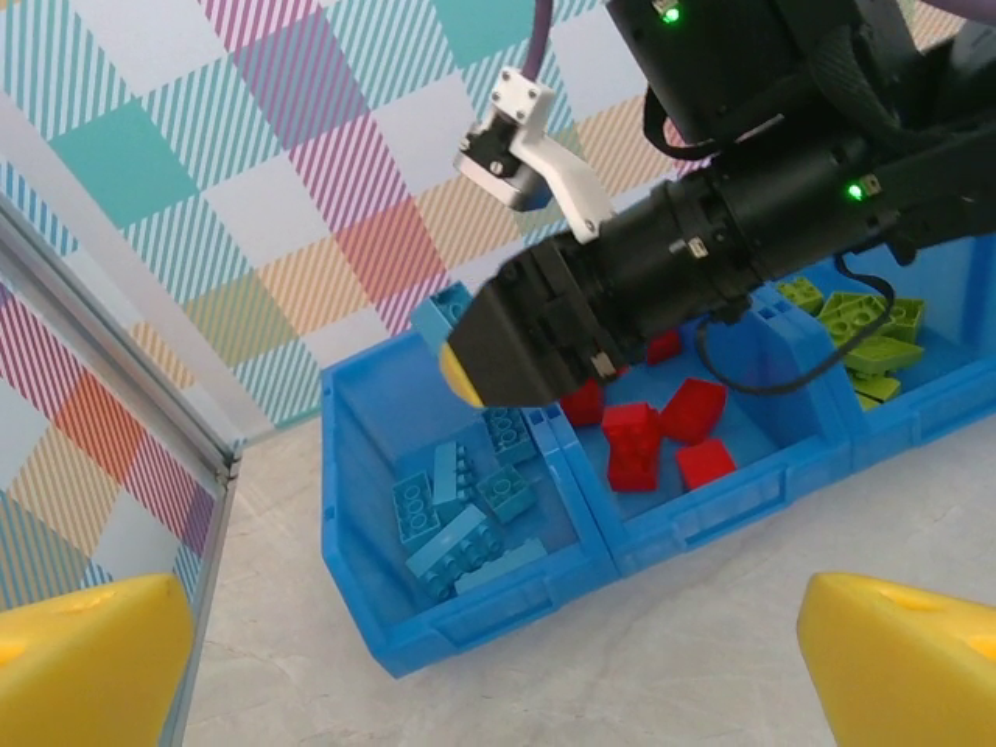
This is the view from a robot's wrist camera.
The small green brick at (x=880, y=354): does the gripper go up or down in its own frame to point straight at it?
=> It's down in the gripper's frame.
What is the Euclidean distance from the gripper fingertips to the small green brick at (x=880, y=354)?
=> Distance is 0.411 meters.
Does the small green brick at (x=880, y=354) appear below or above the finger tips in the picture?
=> The small green brick at (x=880, y=354) appears above the finger tips in the picture.
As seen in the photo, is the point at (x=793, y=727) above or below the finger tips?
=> In the photo, the point at (x=793, y=727) is below the finger tips.
